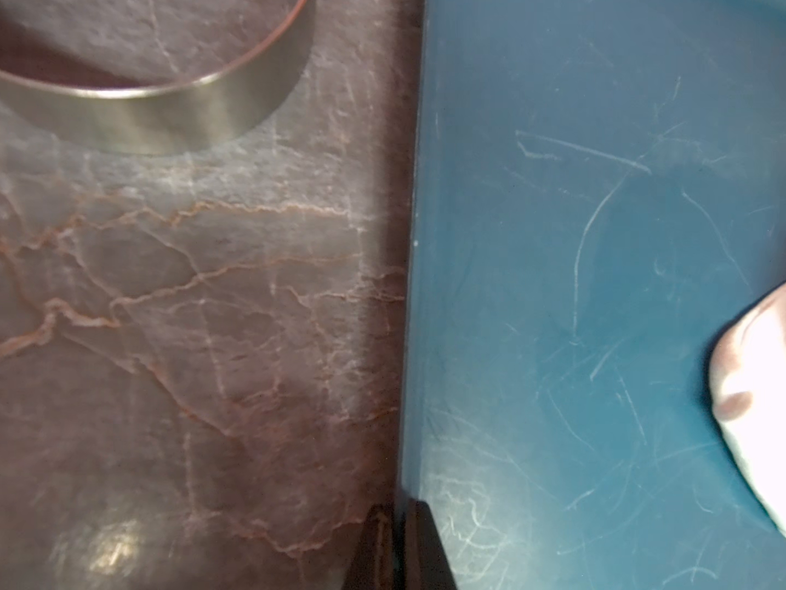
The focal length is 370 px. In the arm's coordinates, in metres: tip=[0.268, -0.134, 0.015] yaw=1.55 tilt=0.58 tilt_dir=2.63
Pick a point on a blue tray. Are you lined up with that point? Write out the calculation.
Blue tray: pixel (674, 143)
Spot straight below the gripper: (398, 519)
Error right in the picture ≈ 0.094 m
Error up in the picture ≈ 0.103 m
Picture right, in the arm's axes = (cos(yaw), sin(yaw)) = (cos(1.55), sin(1.55)) = (0.021, 1.000)
Picture up, in the arm's axes = (-sin(yaw), cos(yaw)) = (-1.000, 0.021)
Move = error right × picture right + error up × picture up = 0.094 × (0.021, 1.000) + 0.103 × (-1.000, 0.021) = (-0.101, 0.096) m
New position = tip + move = (0.268, -0.134) + (-0.101, 0.096) = (0.167, -0.038) m
Distance to move = √((-0.101)² + 0.096²) = 0.139 m
Lined up (within 0.02 m)? 0.139 ≥ 0.02, so no
